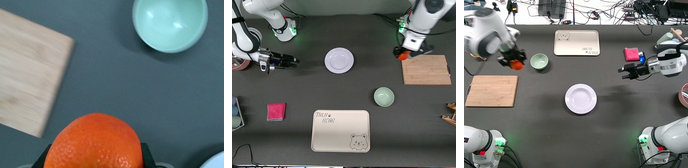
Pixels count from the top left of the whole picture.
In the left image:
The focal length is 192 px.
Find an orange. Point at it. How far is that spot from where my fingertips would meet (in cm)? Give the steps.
Where the fingertips would meet: pixel (98, 160), depth ≈ 16.4 cm
Orange: pixel (94, 157), depth ≈ 10.9 cm
Ahead = object depth - fingertip depth = 10.9 - 16.4 = -5.5 cm
Right of the fingertips ≈ 0.1 cm
Down from the fingertips ≈ -2.3 cm
Straight-line distance = √(ahead² + right² + down²) = √((-5.5)² + 0.1² + (-2.3)²) = 6.0 cm
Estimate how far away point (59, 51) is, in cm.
41.1
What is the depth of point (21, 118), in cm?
44.0
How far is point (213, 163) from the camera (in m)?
0.428
